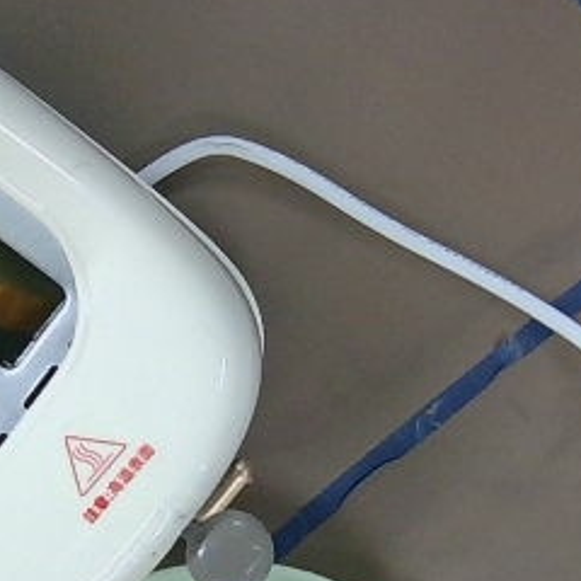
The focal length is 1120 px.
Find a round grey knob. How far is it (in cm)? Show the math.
Pixel: (233, 543)
Edge pixels: (187, 553), (272, 553)
Apparent span = 272 - 187 = 85 px
Physical span ≈ 2.3 cm
Depth = focal length * physical span / apparent span = 1120 * 2.3 / 85 = 30.3 cm
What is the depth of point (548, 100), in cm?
42.0
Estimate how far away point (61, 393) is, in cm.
27.6
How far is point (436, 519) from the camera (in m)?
0.437
